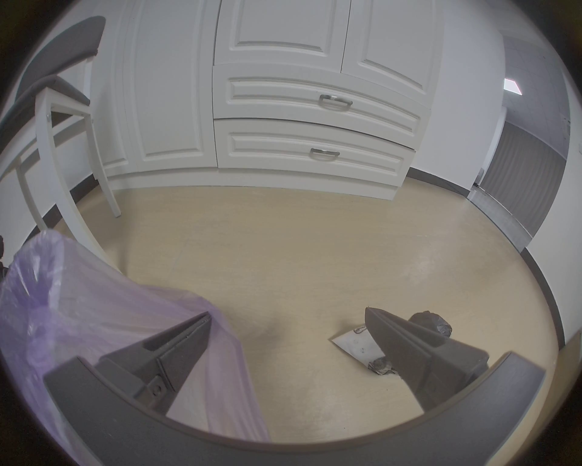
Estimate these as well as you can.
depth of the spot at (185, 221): 42.4 centimeters
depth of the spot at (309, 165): 56.9 centimeters
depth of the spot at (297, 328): 24.8 centimeters
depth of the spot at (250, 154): 52.8 centimeters
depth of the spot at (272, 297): 28.8 centimeters
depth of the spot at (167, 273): 29.0 centimeters
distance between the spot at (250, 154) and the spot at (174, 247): 40.0 centimeters
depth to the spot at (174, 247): 34.8 centimeters
